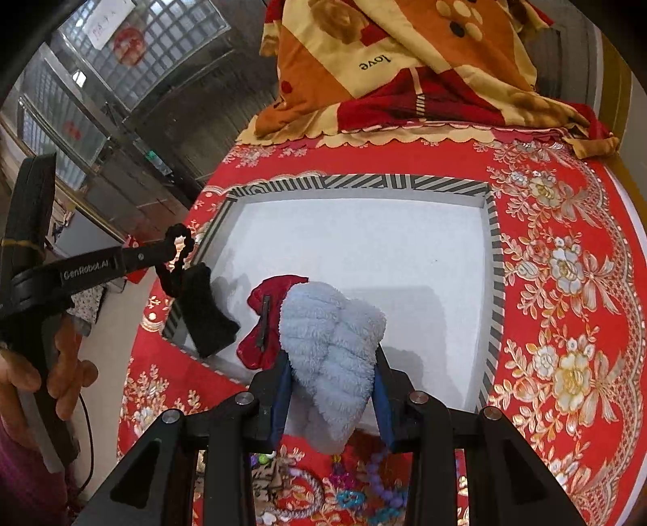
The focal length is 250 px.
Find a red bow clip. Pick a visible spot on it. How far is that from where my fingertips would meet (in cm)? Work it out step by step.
Where the fingertips would meet: pixel (328, 356), depth ≈ 12.9 cm
Red bow clip: pixel (263, 328), depth ≈ 22.2 cm
Forward = object depth - fingertip depth = 22.2 - 12.9 = 9.3 cm
Right of the fingertips ≈ -5.9 cm
Down from the fingertips ≈ 0.1 cm
Total distance = √(forward² + right² + down²) = √(9.3² + (-5.9)² + 0.1²) = 11.0 cm
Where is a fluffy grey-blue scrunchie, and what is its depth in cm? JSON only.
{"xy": [332, 344], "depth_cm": 10.1}
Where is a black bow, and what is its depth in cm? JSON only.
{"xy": [206, 316], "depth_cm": 24.5}
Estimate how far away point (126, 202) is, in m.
1.273
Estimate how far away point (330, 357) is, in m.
0.099
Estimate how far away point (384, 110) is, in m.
0.316
